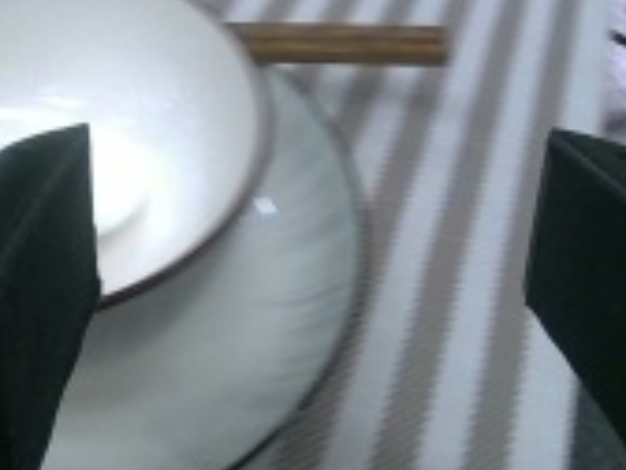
How much distance separates the camera from the point at [594, 50]?
Options: 21 cm | 34 cm
-> 34 cm
Along the viewing direction, how far away is the point at [396, 162]?
Options: 28 cm | 53 cm | 193 cm | 102 cm
-> 28 cm
How much farther than the point at [299, 400] is the point at [538, 158] from the camera?
Options: 35 cm | 10 cm | 23 cm | 16 cm
-> 10 cm
